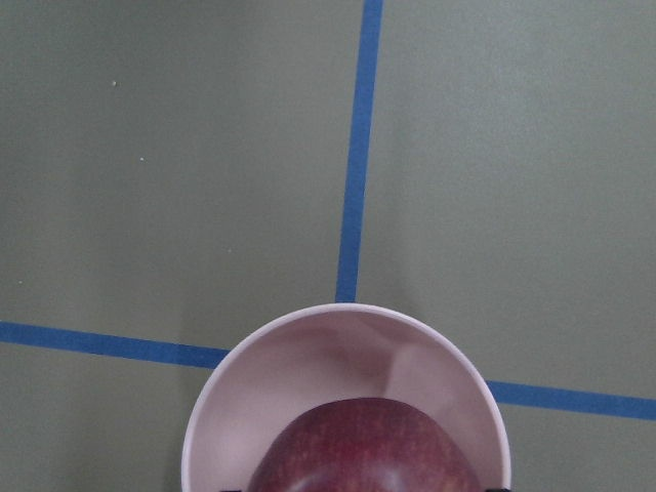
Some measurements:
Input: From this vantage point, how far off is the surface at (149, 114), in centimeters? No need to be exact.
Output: 25
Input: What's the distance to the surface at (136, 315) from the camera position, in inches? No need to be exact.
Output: 9
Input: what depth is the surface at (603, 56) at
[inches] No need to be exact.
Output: 10
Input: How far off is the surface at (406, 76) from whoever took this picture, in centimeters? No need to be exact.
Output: 25
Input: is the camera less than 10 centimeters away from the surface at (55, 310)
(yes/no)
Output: No
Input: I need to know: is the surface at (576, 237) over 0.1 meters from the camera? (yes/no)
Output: Yes
